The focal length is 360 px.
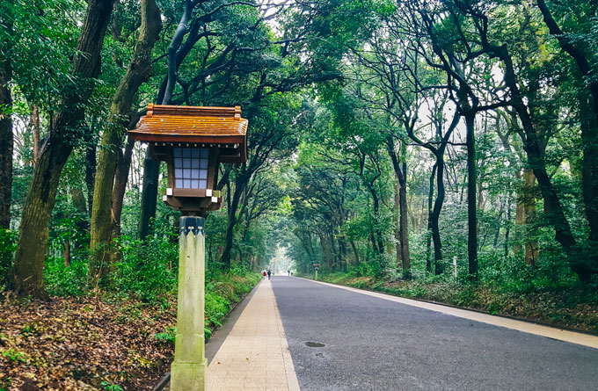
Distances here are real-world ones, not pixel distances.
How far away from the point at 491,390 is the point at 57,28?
816 cm

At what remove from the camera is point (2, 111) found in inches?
247

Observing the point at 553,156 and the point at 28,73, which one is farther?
the point at 553,156

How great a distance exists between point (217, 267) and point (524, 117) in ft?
47.1

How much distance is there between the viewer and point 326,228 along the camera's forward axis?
39.2 metres

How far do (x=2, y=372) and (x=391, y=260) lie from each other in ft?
73.5

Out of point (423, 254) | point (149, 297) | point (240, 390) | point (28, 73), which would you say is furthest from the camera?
point (423, 254)

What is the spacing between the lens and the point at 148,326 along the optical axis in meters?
6.57

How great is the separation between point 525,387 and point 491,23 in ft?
41.4

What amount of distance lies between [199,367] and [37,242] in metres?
3.84

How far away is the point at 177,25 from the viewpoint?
1218 centimetres

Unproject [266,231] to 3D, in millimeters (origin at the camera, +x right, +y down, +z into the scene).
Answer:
(-3663, 4115, 41312)

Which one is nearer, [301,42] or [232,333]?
[232,333]

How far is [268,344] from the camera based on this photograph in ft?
22.6

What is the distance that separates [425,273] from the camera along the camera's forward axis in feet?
64.3

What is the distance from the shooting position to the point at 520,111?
38.7 feet

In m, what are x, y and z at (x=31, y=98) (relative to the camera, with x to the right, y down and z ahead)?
(-4.13, -1.49, 5.58)

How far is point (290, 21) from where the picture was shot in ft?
42.4

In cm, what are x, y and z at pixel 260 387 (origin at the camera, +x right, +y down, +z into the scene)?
(-48, 239, 450)

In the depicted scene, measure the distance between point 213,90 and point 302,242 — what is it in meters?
35.5

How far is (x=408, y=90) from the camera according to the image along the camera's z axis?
19047mm

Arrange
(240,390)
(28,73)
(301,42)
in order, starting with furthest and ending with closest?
(301,42), (28,73), (240,390)

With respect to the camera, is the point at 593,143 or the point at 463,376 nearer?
the point at 463,376
